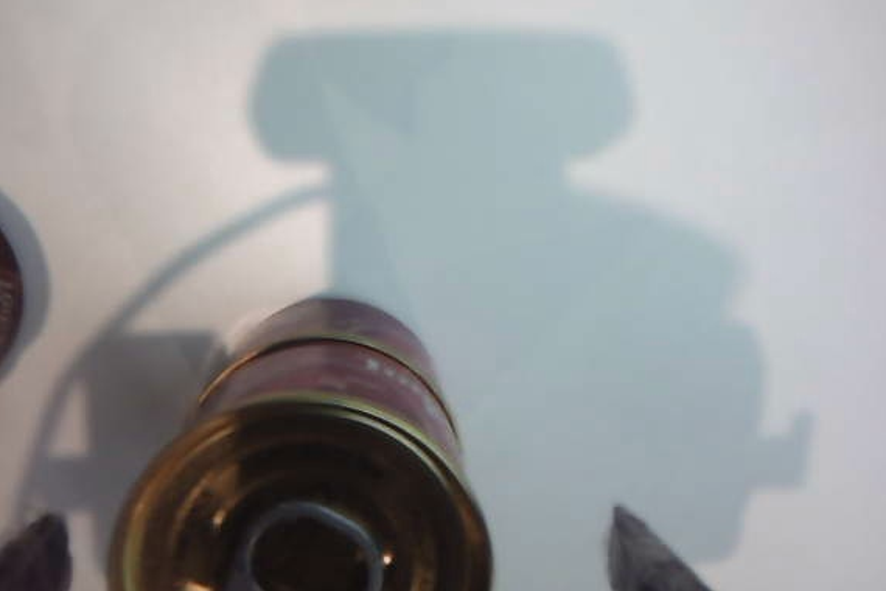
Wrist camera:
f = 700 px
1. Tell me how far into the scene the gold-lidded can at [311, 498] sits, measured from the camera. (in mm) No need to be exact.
I'd say 101mm.
